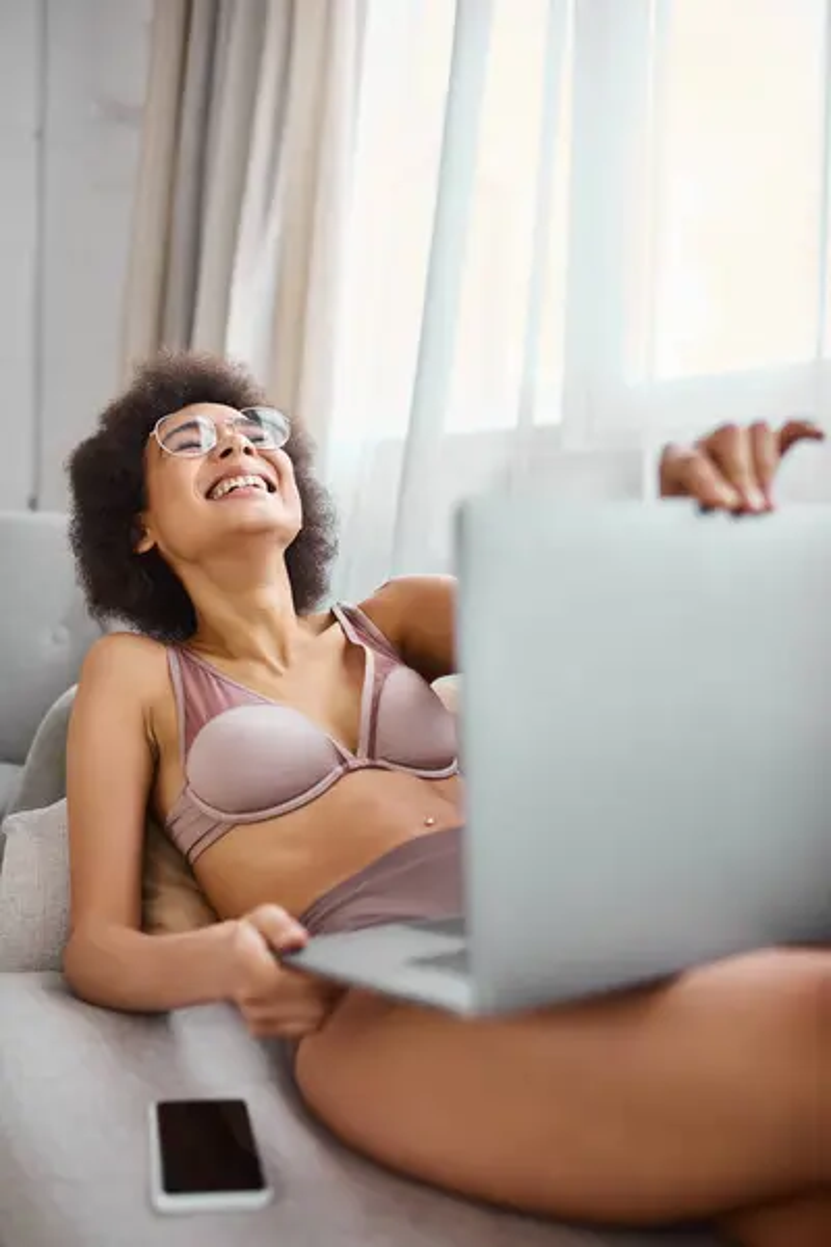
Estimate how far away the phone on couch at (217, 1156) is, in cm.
81.1
